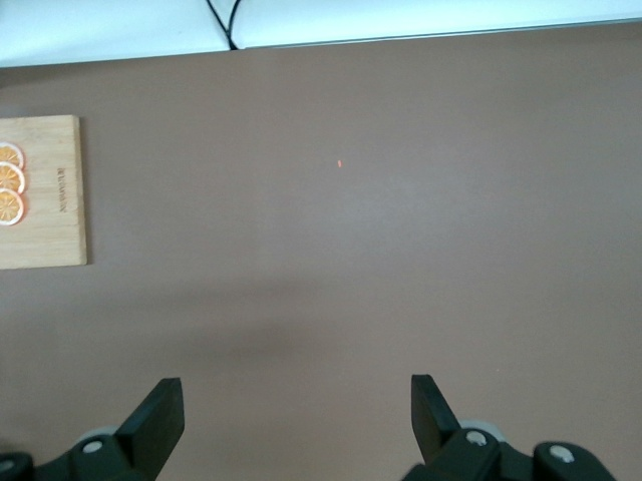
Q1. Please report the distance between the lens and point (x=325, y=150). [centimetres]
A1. It's roughly 61.1 centimetres from the lens.

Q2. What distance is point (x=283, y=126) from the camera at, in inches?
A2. Close to 24.1 inches.

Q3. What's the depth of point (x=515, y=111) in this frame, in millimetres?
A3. 607 millimetres, roughly.

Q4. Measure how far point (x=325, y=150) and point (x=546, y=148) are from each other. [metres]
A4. 0.347 metres or so.

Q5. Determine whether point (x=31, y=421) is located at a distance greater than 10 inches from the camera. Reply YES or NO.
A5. YES

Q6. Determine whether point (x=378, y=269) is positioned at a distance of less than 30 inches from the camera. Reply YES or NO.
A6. YES

